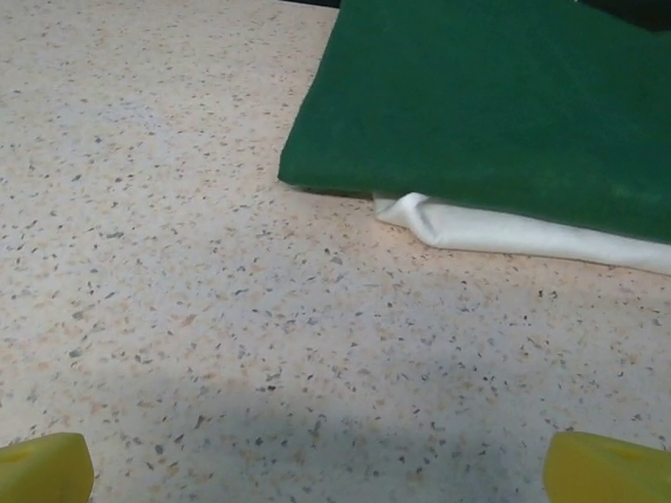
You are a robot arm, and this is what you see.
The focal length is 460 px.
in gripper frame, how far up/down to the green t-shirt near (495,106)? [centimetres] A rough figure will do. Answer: 5 centimetres up
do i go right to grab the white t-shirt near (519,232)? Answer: yes
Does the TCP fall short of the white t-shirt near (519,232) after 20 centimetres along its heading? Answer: no
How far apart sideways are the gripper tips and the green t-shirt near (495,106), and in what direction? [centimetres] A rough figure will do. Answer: 9 centimetres right
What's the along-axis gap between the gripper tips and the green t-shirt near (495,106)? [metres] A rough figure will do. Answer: 0.18 metres
